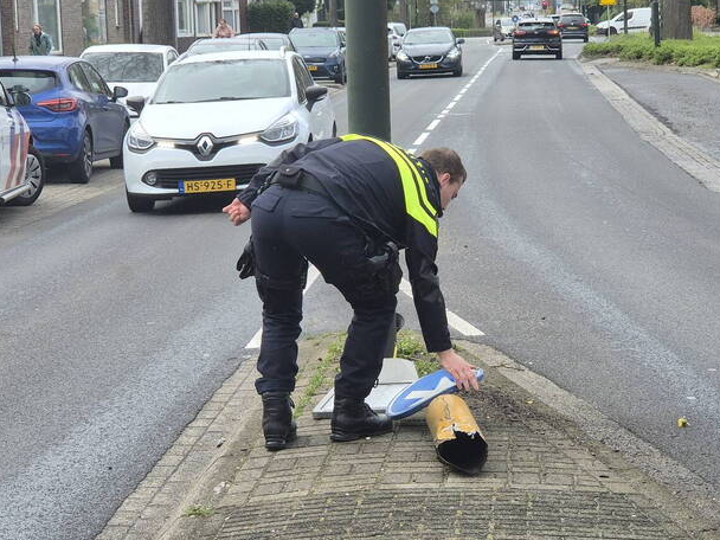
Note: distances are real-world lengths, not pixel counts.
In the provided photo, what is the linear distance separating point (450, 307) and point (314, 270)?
1.87m

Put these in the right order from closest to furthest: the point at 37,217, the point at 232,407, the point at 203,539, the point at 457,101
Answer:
the point at 203,539 < the point at 232,407 < the point at 37,217 < the point at 457,101

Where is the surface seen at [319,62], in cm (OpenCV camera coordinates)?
(-121, -619, 4535)

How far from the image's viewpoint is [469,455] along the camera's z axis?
5608mm

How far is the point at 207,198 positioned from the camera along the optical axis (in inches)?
695

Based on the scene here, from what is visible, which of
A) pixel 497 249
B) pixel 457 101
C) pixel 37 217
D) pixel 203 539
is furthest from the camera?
pixel 457 101

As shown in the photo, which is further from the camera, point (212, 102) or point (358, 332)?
point (212, 102)

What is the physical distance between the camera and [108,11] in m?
52.2

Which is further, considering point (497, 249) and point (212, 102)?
point (212, 102)

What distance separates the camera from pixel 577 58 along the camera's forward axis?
59.7 metres

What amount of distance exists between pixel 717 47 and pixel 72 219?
96.3 feet

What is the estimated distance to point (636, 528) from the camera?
16.6 feet

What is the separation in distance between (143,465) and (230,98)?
10667mm

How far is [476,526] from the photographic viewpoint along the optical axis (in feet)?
16.3

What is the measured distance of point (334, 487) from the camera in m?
5.52

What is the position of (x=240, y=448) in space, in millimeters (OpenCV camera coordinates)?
(-495, 743, 6337)

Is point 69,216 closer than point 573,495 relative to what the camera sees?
No

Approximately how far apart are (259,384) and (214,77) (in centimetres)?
1152

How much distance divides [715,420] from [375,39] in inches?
95.6

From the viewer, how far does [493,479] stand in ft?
18.3

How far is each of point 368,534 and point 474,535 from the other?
343 mm

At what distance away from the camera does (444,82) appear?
45.9 metres

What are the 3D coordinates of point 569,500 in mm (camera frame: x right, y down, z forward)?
(742, 819, 5352)
